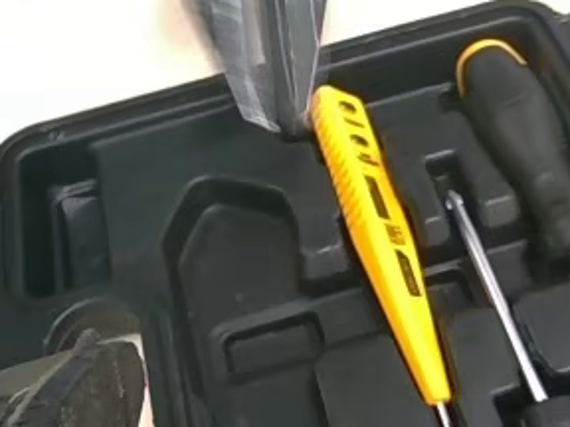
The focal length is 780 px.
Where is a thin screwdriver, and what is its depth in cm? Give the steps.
Location: (377, 226)
Opposite edges: (370, 281), (418, 263)
Span in the image = √((418 − 370)² + (281 − 263)²) = 51 px
Physical span ≈ 1.5 cm
Depth = focal length × physical span / span in the image = 780 × 1.5 / 51 = 22.9 cm
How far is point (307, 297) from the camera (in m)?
0.226
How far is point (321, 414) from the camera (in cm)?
20.6
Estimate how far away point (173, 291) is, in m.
0.221
